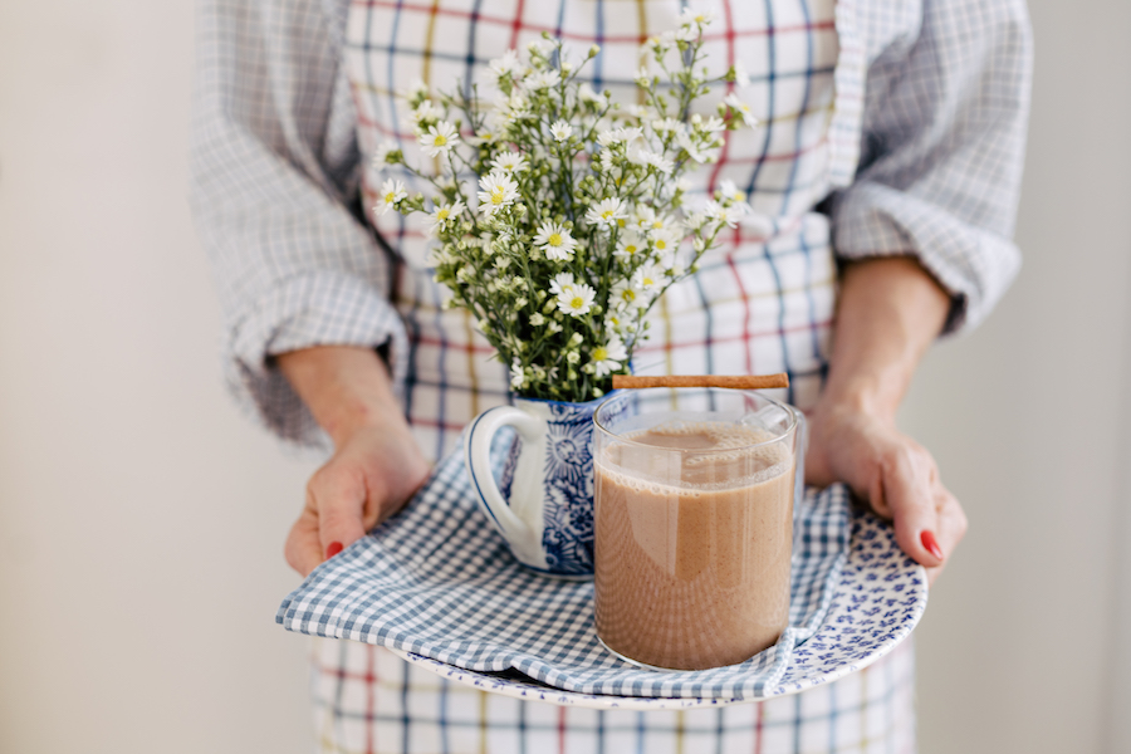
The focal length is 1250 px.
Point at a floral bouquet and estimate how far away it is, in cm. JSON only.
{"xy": [571, 202], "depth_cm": 50.9}
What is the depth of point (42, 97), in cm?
79.9
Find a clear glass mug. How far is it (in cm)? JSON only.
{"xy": [694, 524], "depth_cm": 45.3}
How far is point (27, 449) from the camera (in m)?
0.837
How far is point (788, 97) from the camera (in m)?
0.635
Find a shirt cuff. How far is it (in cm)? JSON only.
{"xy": [930, 244], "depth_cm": 69.7}
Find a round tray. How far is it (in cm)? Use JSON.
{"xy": [814, 662], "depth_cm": 46.0}
